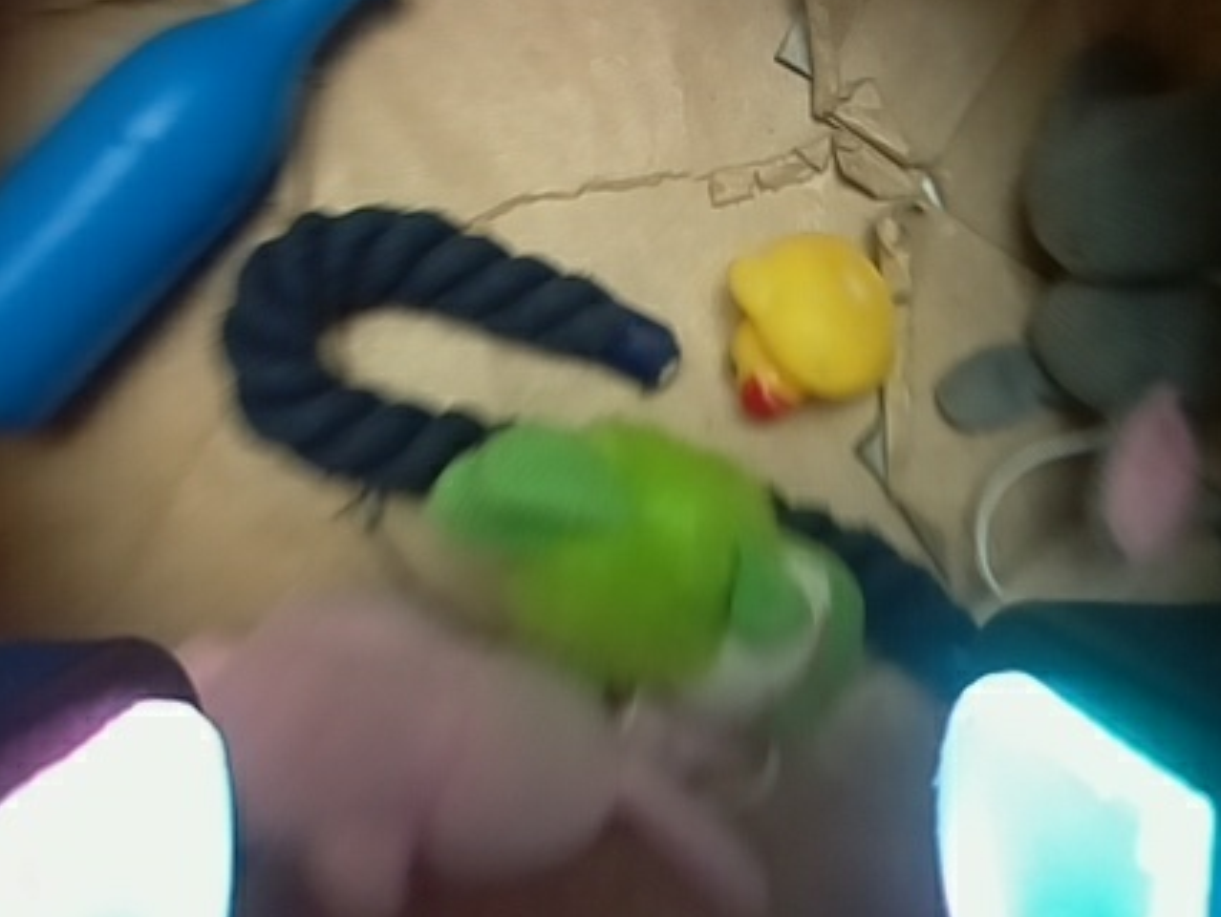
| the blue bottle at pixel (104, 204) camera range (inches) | 6.6 |
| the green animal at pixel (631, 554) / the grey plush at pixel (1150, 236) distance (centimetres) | 10.2 |
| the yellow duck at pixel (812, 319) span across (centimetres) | 3.0 |
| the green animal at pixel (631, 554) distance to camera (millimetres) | 143 |
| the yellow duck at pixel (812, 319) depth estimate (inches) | 6.7 |
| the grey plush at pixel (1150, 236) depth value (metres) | 0.153 |
